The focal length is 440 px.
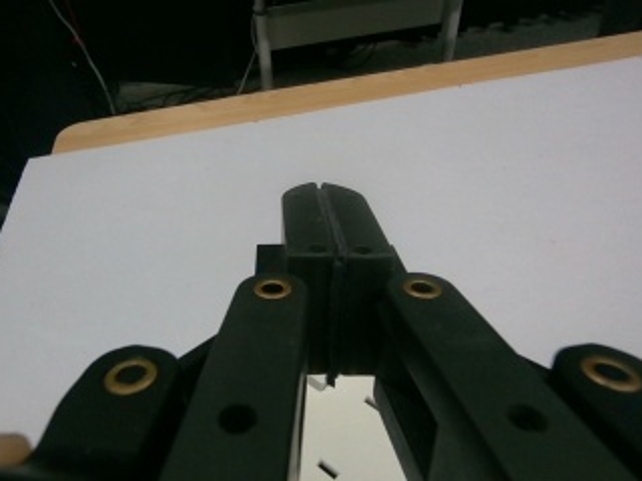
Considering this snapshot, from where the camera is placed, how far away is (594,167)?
33.1 centimetres

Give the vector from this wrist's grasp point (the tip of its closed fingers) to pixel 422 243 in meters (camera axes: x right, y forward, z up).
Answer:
(0.061, 0.167, 0.000)

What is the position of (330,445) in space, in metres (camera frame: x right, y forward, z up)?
(0.003, 0.166, -0.078)

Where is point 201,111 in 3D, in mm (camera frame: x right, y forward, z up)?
(-129, 460, 139)

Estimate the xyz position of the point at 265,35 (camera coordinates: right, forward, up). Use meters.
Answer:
(-0.200, 1.548, 0.738)

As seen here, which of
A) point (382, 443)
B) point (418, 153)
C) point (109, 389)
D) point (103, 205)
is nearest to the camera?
point (109, 389)

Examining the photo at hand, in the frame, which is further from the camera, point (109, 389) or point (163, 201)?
point (163, 201)

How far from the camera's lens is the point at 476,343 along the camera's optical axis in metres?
0.063

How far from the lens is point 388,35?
212.5cm

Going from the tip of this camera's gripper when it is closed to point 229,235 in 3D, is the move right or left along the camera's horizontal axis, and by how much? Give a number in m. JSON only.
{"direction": "left", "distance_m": 0.063}

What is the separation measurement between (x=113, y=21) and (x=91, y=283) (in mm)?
1691

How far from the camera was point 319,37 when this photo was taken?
1635 millimetres

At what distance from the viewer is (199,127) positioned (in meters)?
0.431

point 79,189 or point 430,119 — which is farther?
point 430,119

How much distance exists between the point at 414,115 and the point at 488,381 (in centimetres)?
37.2

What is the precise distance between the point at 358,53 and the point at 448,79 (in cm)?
179.9

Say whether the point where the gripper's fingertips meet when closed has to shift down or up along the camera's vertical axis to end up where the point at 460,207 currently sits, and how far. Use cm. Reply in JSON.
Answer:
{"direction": "up", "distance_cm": 2.5}

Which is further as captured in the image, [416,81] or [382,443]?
[416,81]

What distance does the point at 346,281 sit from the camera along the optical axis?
0.083 meters

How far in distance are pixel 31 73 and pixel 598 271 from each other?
146.6 centimetres

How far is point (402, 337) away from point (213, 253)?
22.2 centimetres

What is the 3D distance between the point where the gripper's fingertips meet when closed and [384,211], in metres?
0.196

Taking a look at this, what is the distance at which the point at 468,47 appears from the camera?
2.183 metres

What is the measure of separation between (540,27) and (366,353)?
2.752 m

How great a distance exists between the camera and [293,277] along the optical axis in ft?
0.259

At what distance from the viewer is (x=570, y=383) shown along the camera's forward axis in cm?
5.9

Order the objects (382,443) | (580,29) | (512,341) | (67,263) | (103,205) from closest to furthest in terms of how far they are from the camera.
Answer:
(382,443) → (512,341) → (67,263) → (103,205) → (580,29)
